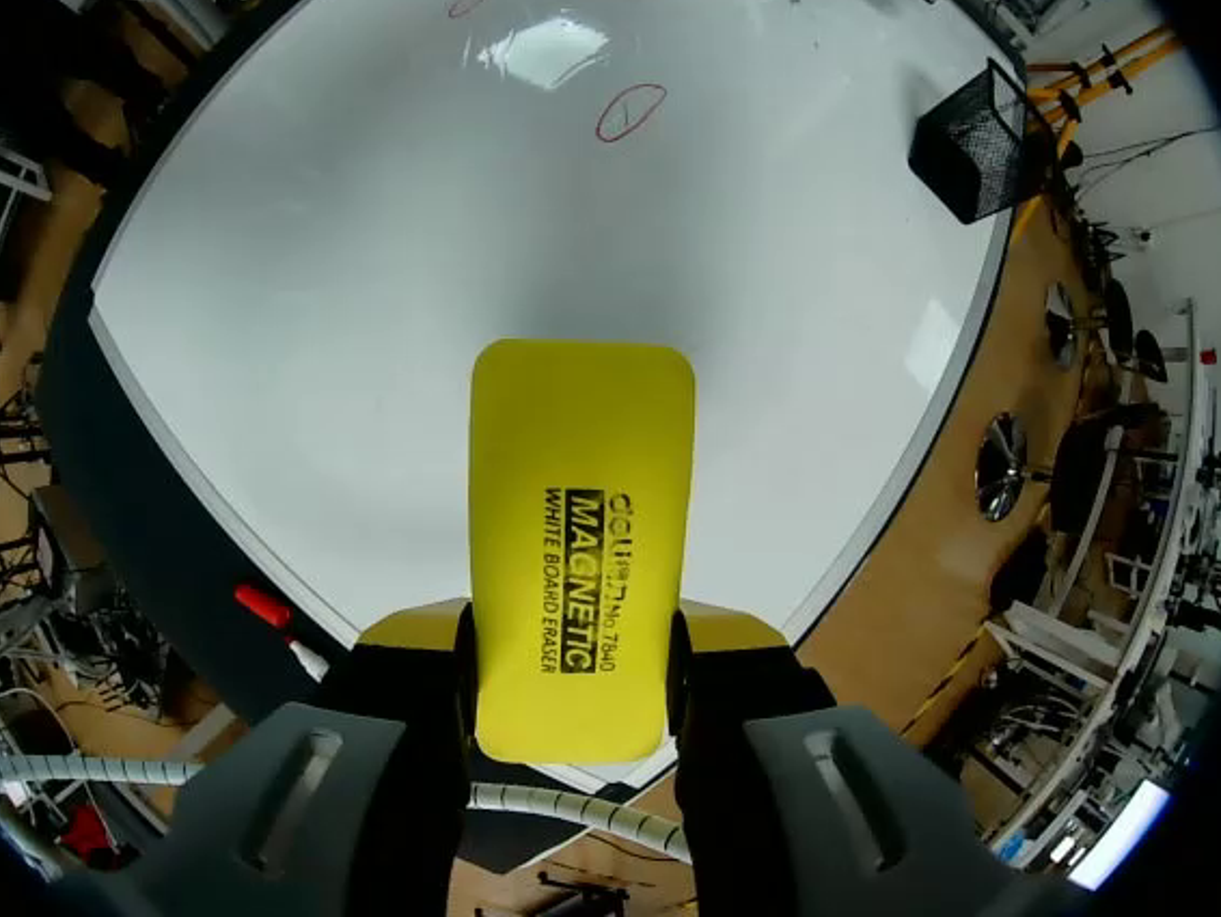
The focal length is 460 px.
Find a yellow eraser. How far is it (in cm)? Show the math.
Position in the image: (583, 426)
Edge pixels: (471, 552), (682, 552)
Size in the image = 682 - 471 = 211 px
Actual size: about 4.3 cm
Distance = focal length * actual size / size in the image = 460 * 4.3 / 211 = 9.4 cm
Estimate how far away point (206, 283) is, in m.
0.219
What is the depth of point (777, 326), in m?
0.224
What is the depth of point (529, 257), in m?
0.222
